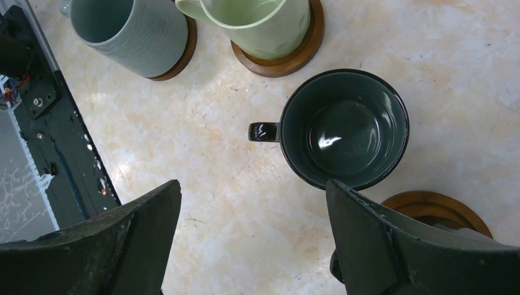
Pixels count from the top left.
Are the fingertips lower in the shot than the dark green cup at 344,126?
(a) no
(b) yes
(b) yes
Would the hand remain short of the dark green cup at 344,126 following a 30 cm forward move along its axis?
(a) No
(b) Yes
(a) No
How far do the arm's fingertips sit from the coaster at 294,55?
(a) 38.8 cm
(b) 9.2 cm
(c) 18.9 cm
(c) 18.9 cm
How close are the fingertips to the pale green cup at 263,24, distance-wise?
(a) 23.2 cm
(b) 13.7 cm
(b) 13.7 cm
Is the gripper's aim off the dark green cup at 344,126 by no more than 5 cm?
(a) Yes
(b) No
(b) No
